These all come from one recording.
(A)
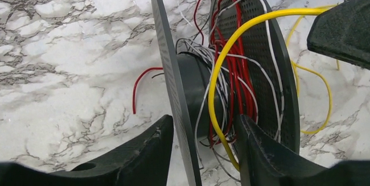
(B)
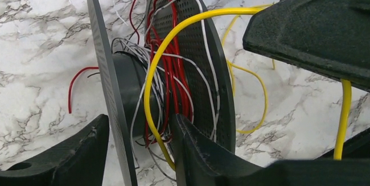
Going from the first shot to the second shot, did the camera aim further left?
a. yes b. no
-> b
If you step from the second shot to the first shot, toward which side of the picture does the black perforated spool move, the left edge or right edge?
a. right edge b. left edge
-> a
